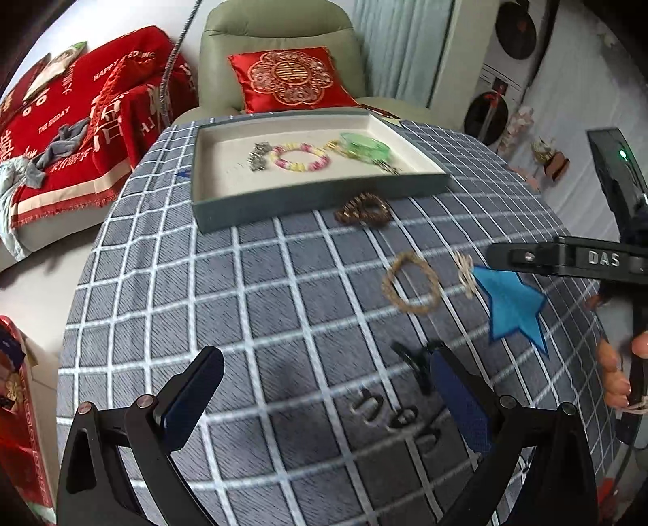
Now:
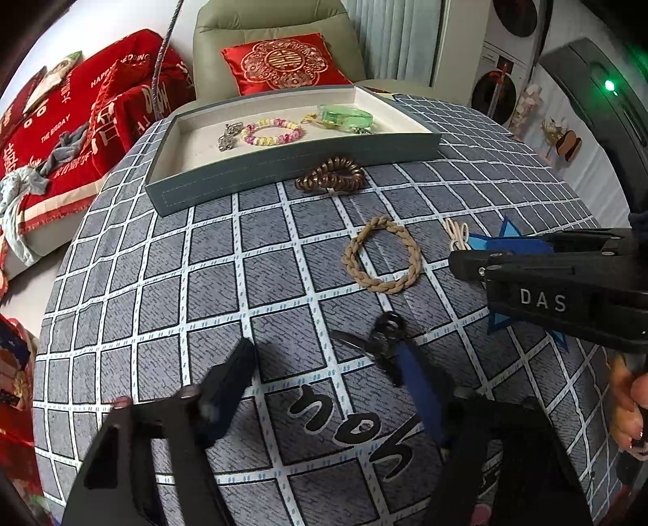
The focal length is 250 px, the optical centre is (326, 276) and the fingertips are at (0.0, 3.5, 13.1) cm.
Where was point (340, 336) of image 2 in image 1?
[387, 349]
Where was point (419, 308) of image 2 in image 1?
[439, 326]
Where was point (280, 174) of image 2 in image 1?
[317, 203]
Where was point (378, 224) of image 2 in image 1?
[406, 258]
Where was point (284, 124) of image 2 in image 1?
[310, 149]
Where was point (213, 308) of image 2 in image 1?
[276, 326]
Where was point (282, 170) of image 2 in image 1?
[318, 199]
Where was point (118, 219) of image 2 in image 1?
[148, 230]
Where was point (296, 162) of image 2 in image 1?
[330, 193]
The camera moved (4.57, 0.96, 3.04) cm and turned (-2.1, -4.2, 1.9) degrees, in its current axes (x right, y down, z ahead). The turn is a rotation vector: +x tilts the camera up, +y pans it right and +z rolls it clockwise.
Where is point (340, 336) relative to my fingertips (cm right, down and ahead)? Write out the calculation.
Same point in image 1: (387, 349)
Lens distortion: small
Without the rotation = (387, 349) rotated by (2.1, 4.2, -1.9) degrees = (408, 338)
Shift in x = 408 − 340 = 68 px
Pixels from centre = 408 − 326 = 82 px
Depth = (focal length × move right − pixels from centre × move ahead) ÷ shift = (250 × 4.57 − 82 × 3.04) ÷ 68 = (1142.5 − 249.28) ÷ 68 = 893.22 ÷ 68 = 13.1 cm
Right of the camera = (x − centre x) × depth ÷ focal length = (340 − 326) × 13.1 ÷ 250 = 0.7 cm
Down from the camera = (y − centre y) × depth ÷ focal length = (336 − 276) × 13.1 ÷ 250 = 3.1 cm
Offset = (right, down, depth) − fingertips = (0.7, 3.1, 13.1) − (0.0, 3.5, 13.1) = (0.7, -0.4, 0.0) cm
Between the fingers? yes
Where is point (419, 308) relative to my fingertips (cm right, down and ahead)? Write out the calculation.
Same point in image 1: (439, 326)
Lens distortion: too large to triangulate
Estimated depth ≈ 13.9 cm
Right of the camera ≈ 5.4 cm
Down from the camera ≈ 1.9 cm
Offset = (right, down, depth) − fingertips = (5.4, 1.9, 13.9) − (0.0, 3.5, 13.1) = (5.4, -1.6, 0.8) cm
Between the fingers? no
